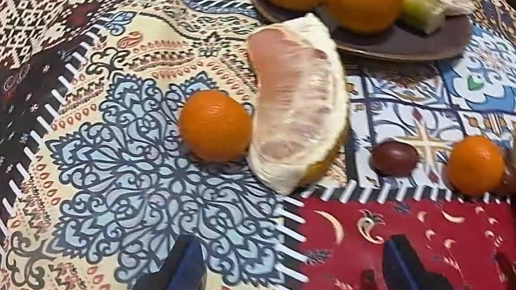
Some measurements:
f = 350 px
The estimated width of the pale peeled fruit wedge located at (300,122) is 1.9 in.
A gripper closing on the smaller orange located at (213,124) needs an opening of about 1.4 in.
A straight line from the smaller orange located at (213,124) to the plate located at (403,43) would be 6.9 in long.
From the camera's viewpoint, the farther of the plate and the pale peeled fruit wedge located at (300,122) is the plate.
